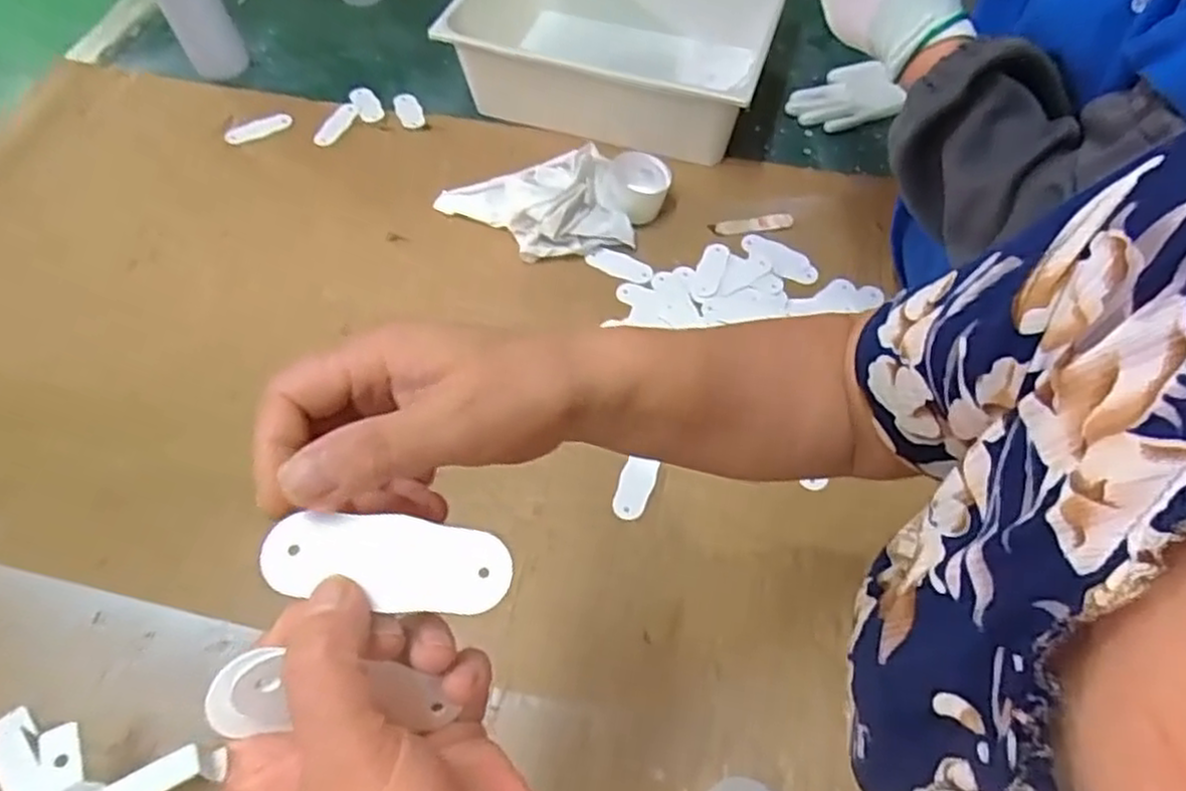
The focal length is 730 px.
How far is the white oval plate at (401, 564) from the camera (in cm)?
23.3
